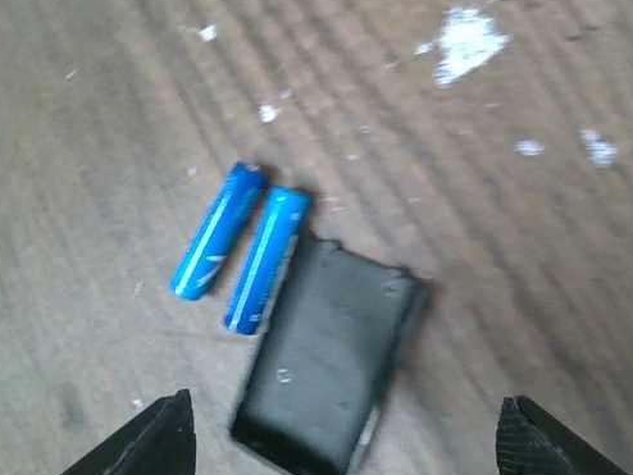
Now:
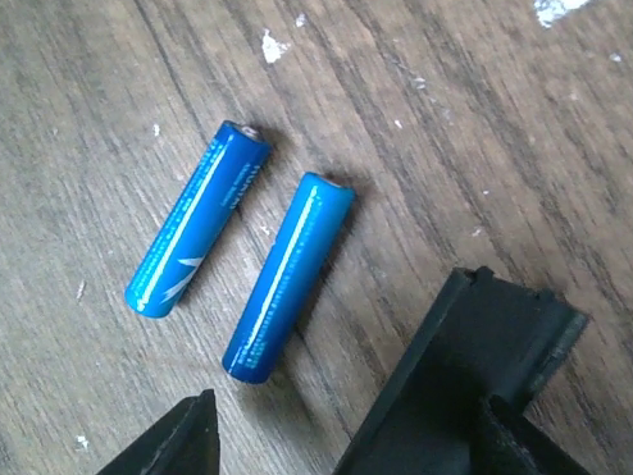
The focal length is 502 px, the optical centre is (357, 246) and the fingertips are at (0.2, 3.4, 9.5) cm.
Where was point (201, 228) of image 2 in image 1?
[221, 234]
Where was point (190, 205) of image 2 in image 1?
[211, 219]
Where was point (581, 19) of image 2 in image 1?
[466, 82]
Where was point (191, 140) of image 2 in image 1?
[214, 177]
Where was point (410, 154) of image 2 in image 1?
[360, 177]
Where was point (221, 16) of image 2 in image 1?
[234, 94]
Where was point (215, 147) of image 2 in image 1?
[229, 179]
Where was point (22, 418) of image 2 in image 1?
[94, 388]
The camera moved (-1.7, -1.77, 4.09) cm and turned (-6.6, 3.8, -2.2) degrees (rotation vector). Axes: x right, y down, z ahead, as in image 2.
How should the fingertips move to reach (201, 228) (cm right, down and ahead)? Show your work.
Match in image 1: (221, 234)
Lens distortion: small
Corrected for the turn = (221, 234) rotated by (6.6, -3.8, 2.2) degrees = (185, 169)
Shift in y = 169 − 228 = -59 px
Pixels from centre = 169 − 246 = -77 px
Depth = (focal length × move down − pixels from centre × move ahead) / shift = (502 × (-1.77) − (-77) × 4.09) / (-59) = (-888.54 − (-314.93)) / (-59) = -573.61 / (-59) = 9.7 cm
Right of the camera = (x − centre x) × depth / focal length = (201 − 357) × 9.7 / 502 = -3.0 cm
Down from the camera = (y − centre y) × depth / focal length = (228 − 246) × 9.7 / 502 = -0.3 cm
From the fingertips = (right, down, depth) − fingertips = (-3.0, -0.3, 9.7) − (0.2, 3.4, 9.5) = (-3.2, -3.7, 0.2) cm
Between the fingers? no
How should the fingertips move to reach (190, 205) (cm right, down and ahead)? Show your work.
Match in image 1: (211, 219)
Lens distortion: small
Corrected for the turn = (211, 219) rotated by (6.6, -3.8, 2.2) degrees = (174, 153)
Shift in y = 153 − 205 = -52 px
Pixels from centre = 153 − 246 = -93 px
Depth = (focal length × move down − pixels from centre × move ahead) / shift = (502 × (-1.77) − (-93) × 4.09) / (-52) = (-888.54 − (-380.37)) / (-52) = -508.17 / (-52) = 9.8 cm
Right of the camera = (x − centre x) × depth / focal length = (190 − 357) × 9.8 / 502 = -3.3 cm
Down from the camera = (y − centre y) × depth / focal length = (205 − 246) × 9.8 / 502 = -0.8 cm
From the fingertips = (right, down, depth) − fingertips = (-3.3, -0.8, 9.8) − (0.2, 3.4, 9.5) = (-3.5, -4.2, 0.3) cm
Between the fingers? no
